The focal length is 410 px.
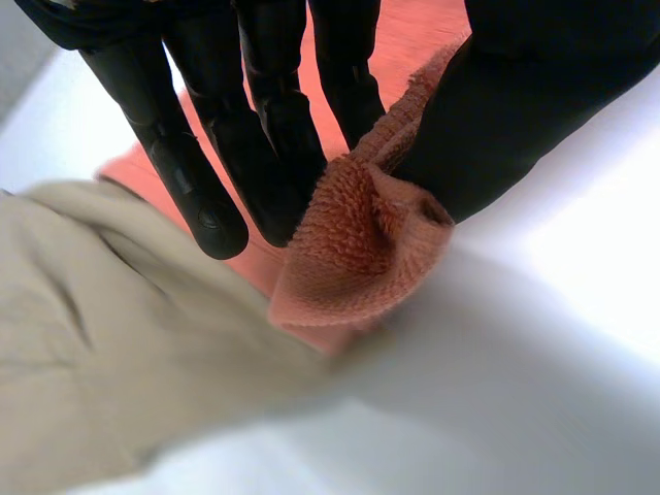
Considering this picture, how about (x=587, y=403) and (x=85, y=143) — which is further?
(x=85, y=143)

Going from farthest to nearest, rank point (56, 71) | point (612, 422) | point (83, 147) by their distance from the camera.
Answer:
point (56, 71), point (83, 147), point (612, 422)

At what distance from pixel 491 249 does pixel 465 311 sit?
39 mm

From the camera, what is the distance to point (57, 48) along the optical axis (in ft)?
2.027

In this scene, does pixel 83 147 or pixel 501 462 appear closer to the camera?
pixel 501 462

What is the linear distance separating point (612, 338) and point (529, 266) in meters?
0.051

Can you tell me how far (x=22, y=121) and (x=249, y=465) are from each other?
612 millimetres

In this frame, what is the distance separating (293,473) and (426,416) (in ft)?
0.258

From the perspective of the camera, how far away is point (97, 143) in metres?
0.424

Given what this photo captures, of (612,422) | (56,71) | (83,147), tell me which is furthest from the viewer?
(56,71)

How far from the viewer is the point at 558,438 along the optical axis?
189 millimetres

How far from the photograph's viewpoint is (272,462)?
8.78 inches

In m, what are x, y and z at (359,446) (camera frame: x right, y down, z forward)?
(0.015, 0.103, 0.213)

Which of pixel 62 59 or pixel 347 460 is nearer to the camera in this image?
pixel 347 460

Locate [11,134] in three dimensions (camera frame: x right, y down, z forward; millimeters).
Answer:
(-457, -167, 575)

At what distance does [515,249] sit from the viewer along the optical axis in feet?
0.727

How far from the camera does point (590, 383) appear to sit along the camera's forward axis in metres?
0.193

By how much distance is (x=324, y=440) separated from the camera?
21.9cm

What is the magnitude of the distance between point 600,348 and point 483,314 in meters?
0.056

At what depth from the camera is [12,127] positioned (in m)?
0.585

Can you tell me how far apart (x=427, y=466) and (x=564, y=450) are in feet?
0.211

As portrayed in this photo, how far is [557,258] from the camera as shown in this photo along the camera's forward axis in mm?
214

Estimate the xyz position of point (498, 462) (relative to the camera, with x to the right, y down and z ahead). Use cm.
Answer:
(8.1, 10.2, 19.3)
